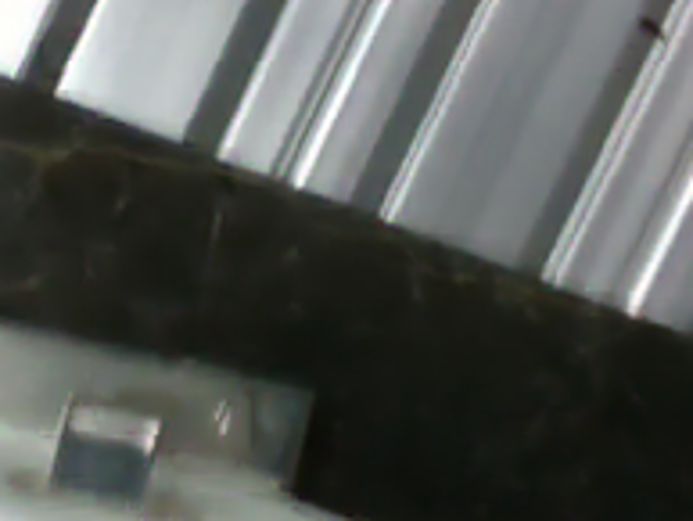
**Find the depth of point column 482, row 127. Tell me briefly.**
About 38.1 centimeters from the camera.

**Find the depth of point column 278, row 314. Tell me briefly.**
About 37.3 centimeters from the camera.

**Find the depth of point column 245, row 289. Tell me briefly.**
About 37.2 centimeters from the camera.

